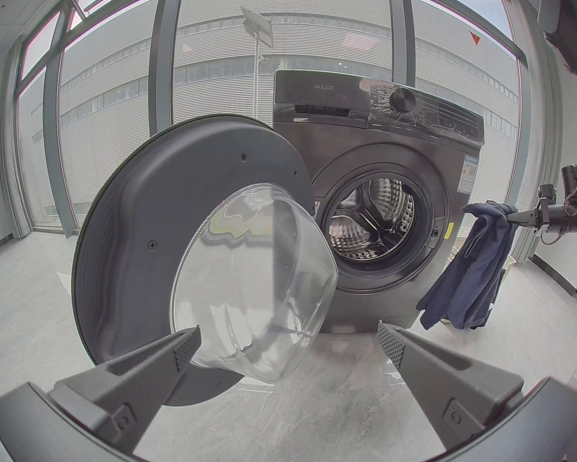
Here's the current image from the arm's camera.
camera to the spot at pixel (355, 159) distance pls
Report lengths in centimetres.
42.0cm.
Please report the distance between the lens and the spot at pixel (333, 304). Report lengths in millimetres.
605mm.
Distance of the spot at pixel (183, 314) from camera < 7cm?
No.
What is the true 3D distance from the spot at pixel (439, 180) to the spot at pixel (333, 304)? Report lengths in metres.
0.499m.
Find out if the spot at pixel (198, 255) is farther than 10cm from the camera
Yes.
